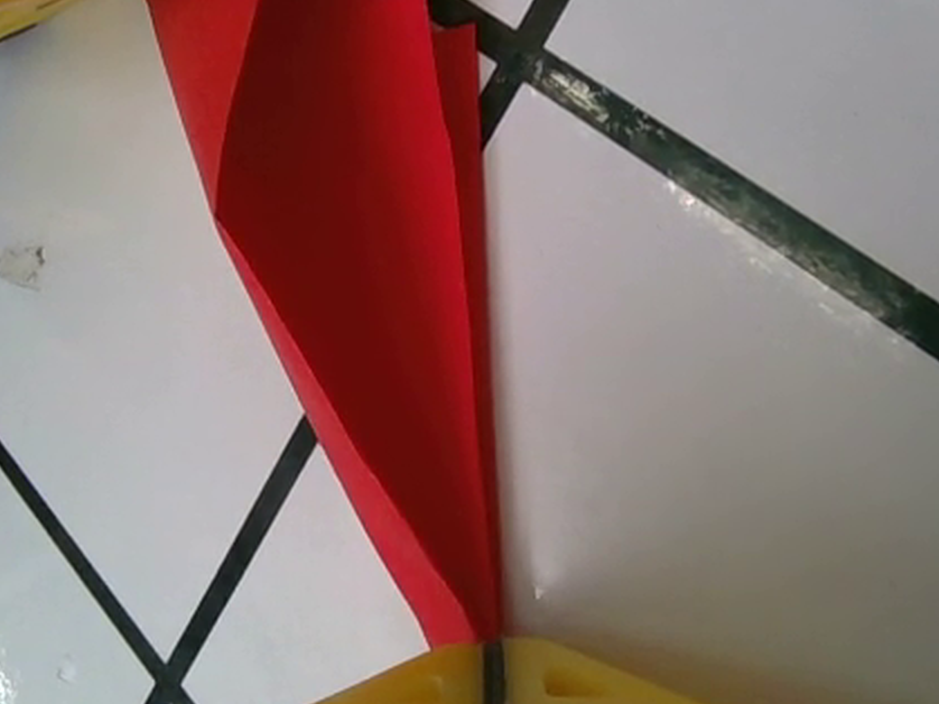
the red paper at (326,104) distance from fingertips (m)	0.069
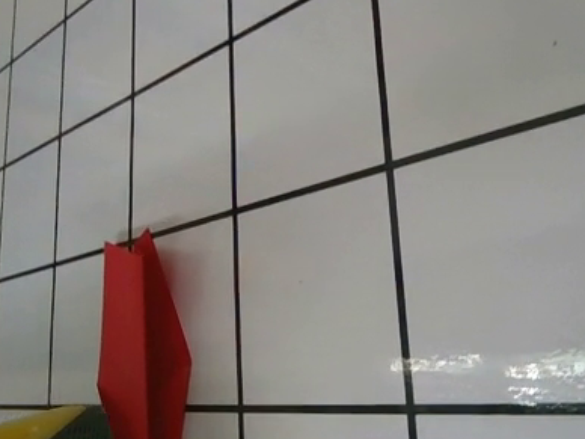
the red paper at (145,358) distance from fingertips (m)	0.270
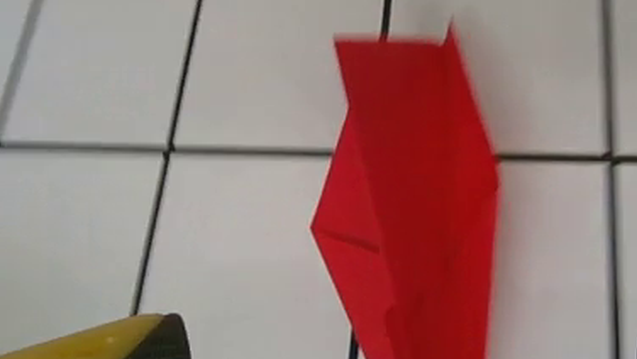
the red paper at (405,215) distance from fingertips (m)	0.165
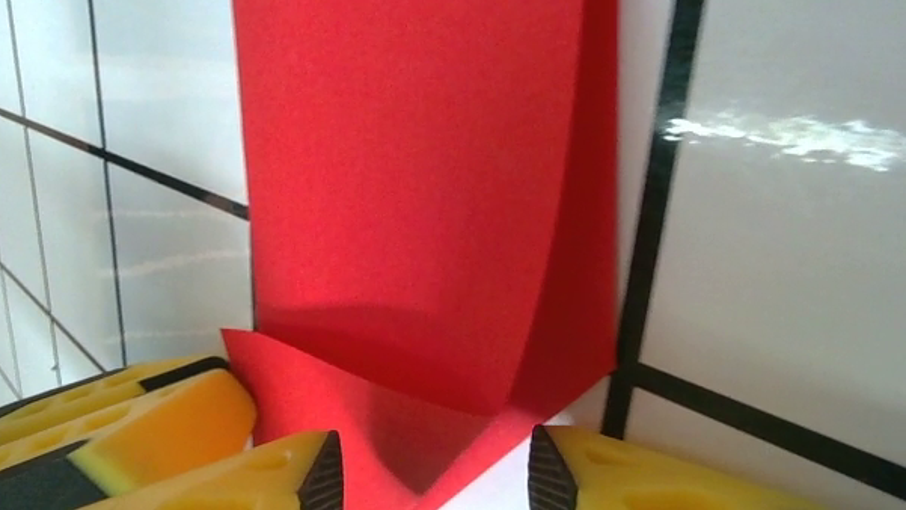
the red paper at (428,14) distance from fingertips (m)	0.072
